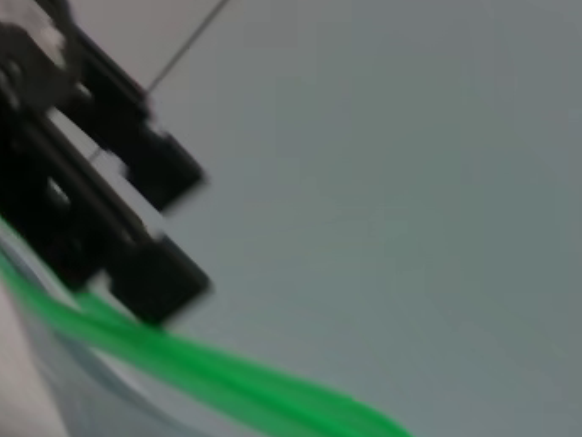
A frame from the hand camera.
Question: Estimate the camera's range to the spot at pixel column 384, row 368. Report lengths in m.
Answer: The depth is 0.477 meters.

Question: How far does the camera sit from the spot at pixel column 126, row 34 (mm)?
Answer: 574 millimeters from the camera.

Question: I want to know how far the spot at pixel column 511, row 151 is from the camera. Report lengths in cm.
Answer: It's about 45.4 centimeters away.

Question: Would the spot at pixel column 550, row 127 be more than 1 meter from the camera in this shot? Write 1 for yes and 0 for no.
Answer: 0

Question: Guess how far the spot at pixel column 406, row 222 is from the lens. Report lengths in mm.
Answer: Depth: 477 millimeters.

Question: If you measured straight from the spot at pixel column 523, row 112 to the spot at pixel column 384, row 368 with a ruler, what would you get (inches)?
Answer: Somewhere around 5.3 inches.

